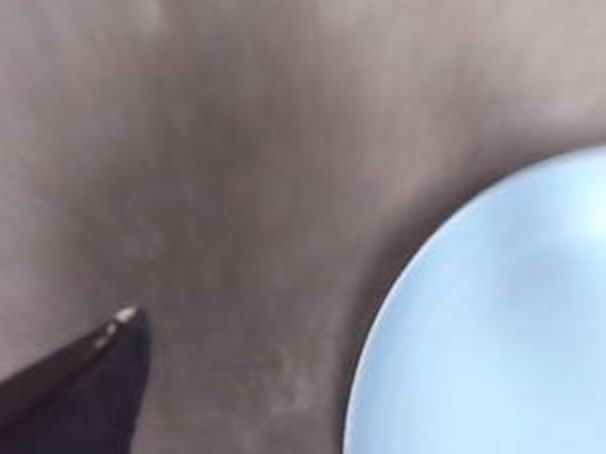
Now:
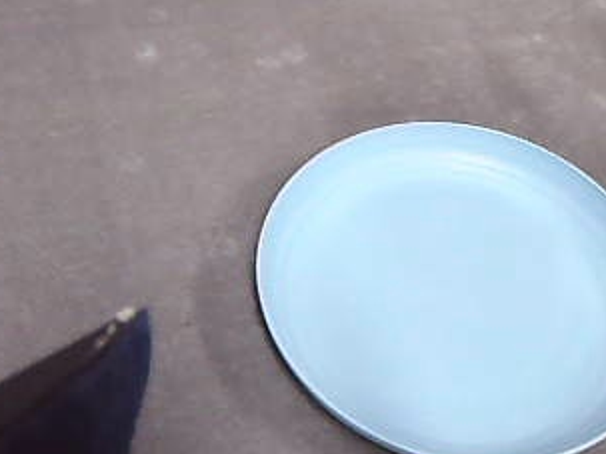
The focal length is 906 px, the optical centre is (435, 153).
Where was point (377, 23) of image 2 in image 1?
out of view
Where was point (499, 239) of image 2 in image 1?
out of view
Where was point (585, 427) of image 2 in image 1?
out of view
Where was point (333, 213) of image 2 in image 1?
[453, 326]
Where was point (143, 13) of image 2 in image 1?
out of view
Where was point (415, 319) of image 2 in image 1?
out of view
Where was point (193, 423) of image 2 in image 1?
out of view
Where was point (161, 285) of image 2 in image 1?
out of view
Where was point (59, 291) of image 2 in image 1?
out of view
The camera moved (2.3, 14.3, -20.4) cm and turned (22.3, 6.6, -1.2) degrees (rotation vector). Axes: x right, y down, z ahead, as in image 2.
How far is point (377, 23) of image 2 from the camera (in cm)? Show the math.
In image 1: out of view, so can't triangulate
Estimated depth ≈ 59.5 cm
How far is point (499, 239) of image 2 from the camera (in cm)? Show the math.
In image 1: out of view, so can't triangulate
Estimated depth ≈ 48.1 cm
